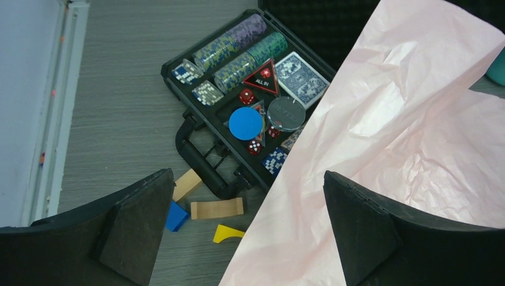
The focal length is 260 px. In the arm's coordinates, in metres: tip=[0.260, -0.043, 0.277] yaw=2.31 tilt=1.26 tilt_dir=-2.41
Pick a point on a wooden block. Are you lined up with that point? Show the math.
Wooden block: at (221, 208)
Going straight down, the gripper lands at: (241, 221)
Offset right in the image ≈ -0.031 m
Offset up in the image ≈ 0.017 m
Image right, in the arm's axes = (cos(yaw), sin(yaw)) = (cos(2.31), sin(2.31)) = (-0.674, 0.739)
Image up, in the arm's axes = (-sin(yaw), cos(yaw)) = (-0.739, -0.674)
Move = offset right · image right + offset up · image up = -0.031 · (-0.674, 0.739) + 0.017 · (-0.739, -0.674) = (0.008, -0.034) m
Goal = tip + move = (0.260, -0.043) + (0.008, -0.034) = (0.268, -0.077) m
Length of the move = √(0.008² + (-0.034)²) = 0.035 m
Lined up (within 0.02 m)? 0.035 ≥ 0.02, so no
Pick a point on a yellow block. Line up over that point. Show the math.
Yellow block: at (225, 232)
Going straight down, the gripper lands at: (241, 221)
Offset right in the image ≈ -0.023 m
Offset up in the image ≈ -0.018 m
Image right, in the arm's axes = (cos(yaw), sin(yaw)) = (cos(2.31), sin(2.31)) = (-0.674, 0.739)
Image up, in the arm's axes = (-sin(yaw), cos(yaw)) = (-0.739, -0.674)
Move = offset right · image right + offset up · image up = -0.023 · (-0.674, 0.739) + (-0.018) · (-0.739, -0.674) = (0.029, -0.005) m
Goal = tip + move = (0.260, -0.043) + (0.029, -0.005) = (0.289, -0.048) m
Length of the move = √(0.029² + (-0.005)²) = 0.029 m
Lined up before the move (within 0.02 m)? 0.029 ≥ 0.02, so no
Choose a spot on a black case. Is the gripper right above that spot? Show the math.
Black case: at (325, 23)
Going straight down, the gripper lands at: (241, 221)
Offset right in the image ≈ 0.136 m
Offset up in the image ≈ 0.317 m
Image right, in the arm's axes = (cos(yaw), sin(yaw)) = (cos(2.31), sin(2.31)) = (-0.674, 0.739)
Image up, in the arm's axes = (-sin(yaw), cos(yaw)) = (-0.739, -0.674)
Move = offset right · image right + offset up · image up = 0.136 · (-0.674, 0.739) + 0.317 · (-0.739, -0.674) = (-0.326, -0.113) m
Goal = tip + move = (0.260, -0.043) + (-0.326, -0.113) = (-0.066, -0.156) m
Length of the move = √((-0.326)² + (-0.113)²) = 0.345 m
Lined up (within 0.02 m)? 0.345 ≥ 0.02, so no
